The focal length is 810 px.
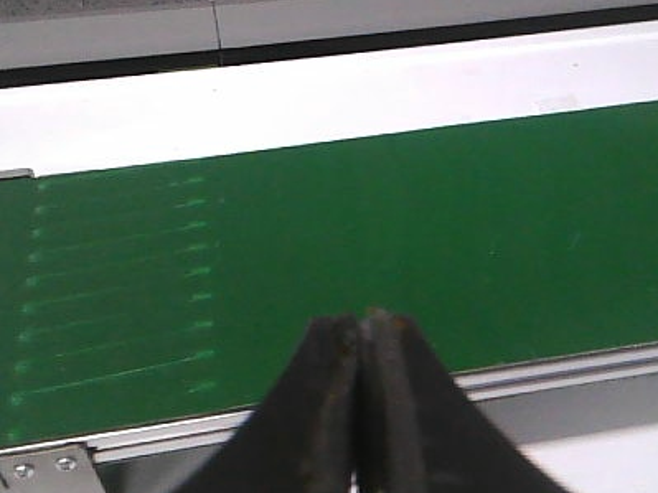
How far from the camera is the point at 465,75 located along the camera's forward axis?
22.21 inches

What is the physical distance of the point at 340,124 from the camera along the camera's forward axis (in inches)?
21.04

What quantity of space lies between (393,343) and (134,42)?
1.667ft

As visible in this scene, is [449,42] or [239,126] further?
[449,42]

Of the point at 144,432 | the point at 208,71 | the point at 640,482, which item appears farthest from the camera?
the point at 208,71

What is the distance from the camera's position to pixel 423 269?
367 millimetres

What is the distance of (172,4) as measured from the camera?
20.94 inches

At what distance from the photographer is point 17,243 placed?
0.39m

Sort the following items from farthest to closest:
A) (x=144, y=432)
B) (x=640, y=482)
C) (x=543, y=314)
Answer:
(x=640, y=482), (x=543, y=314), (x=144, y=432)

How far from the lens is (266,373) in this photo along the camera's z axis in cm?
33.6

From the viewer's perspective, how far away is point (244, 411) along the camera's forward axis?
12.80 inches

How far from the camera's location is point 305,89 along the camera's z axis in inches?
21.97

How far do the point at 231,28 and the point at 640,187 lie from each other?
306mm

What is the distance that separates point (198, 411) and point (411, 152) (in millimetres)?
173

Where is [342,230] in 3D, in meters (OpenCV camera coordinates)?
(0.006, -0.008, 0.384)

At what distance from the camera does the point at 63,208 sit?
1.308 feet

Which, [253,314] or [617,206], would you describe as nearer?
[253,314]

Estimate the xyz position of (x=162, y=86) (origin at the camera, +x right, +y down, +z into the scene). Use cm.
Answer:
(-11.7, -11.2, 56.5)

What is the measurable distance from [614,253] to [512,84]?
0.22m

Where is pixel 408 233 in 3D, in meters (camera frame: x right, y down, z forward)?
(0.037, -0.006, 0.381)

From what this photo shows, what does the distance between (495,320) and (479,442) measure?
0.902 ft

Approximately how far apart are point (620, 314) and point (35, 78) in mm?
436

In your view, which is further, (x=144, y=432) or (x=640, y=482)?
(x=640, y=482)
